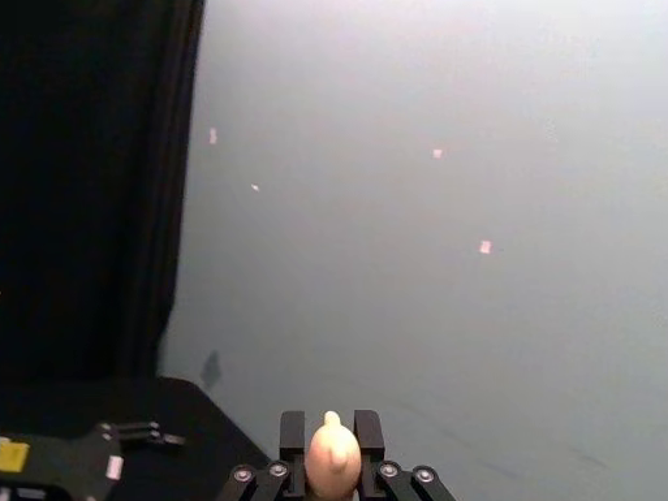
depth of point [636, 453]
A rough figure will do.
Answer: 0.37 m
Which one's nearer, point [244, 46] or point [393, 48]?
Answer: point [393, 48]
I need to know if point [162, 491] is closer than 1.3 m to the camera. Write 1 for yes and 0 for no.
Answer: 1
